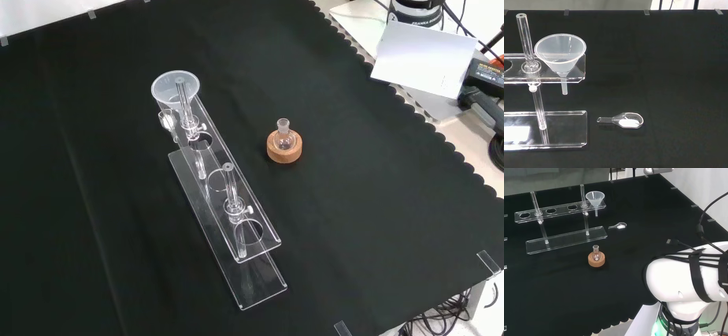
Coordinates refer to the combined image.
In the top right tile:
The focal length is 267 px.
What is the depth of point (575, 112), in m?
0.647
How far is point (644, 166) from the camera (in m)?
0.543
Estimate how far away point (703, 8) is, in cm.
135.1
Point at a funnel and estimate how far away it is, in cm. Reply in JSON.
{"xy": [560, 54], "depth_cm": 50.3}
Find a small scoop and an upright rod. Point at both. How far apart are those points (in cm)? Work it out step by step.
Small scoop: at (625, 120), depth ≈ 62.1 cm
Upright rod: at (525, 39), depth ≈ 44.9 cm
Offset across the image ≈ 24.8 cm
Depth offset = 62.1 - 44.9 = 17.2 cm
Straight-line distance = sqrt(offset across the image^2 + depth offset^2) = sqrt(24.8^2 + 17.2^2) = 30.2 cm
